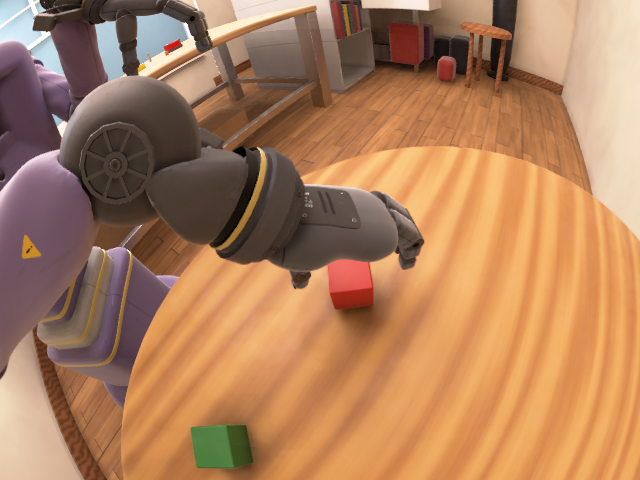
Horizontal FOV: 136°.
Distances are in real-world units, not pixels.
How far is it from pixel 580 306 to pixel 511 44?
277.5 centimetres

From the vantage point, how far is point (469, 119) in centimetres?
150.4

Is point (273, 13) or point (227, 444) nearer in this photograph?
point (227, 444)

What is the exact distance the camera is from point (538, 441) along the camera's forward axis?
146 mm

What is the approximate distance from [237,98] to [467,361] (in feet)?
8.852

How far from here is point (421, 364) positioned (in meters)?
0.229

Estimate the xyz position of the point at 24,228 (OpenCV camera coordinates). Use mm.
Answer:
(-119, -5, 60)

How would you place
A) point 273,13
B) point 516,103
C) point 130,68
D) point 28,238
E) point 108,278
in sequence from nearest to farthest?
1. point 28,238
2. point 130,68
3. point 108,278
4. point 273,13
5. point 516,103

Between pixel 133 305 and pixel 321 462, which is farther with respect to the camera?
pixel 133 305

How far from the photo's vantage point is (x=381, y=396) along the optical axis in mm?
218

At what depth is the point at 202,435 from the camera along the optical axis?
181 mm

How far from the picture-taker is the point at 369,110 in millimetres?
1713

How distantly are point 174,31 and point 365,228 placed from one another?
336.2cm

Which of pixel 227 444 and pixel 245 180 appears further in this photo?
pixel 227 444

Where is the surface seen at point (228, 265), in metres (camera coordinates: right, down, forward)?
(-0.121, 0.034, 0.340)

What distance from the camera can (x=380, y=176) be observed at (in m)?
0.392

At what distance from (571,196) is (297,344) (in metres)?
0.480

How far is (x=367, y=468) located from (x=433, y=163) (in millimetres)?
416

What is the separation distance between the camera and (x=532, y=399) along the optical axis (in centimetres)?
17.5

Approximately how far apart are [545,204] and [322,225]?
38.1cm

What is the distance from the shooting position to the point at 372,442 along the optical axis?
7.58 inches

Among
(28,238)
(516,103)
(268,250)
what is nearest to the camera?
(28,238)

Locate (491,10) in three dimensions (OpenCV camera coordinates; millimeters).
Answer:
(1671, -2236, 1543)
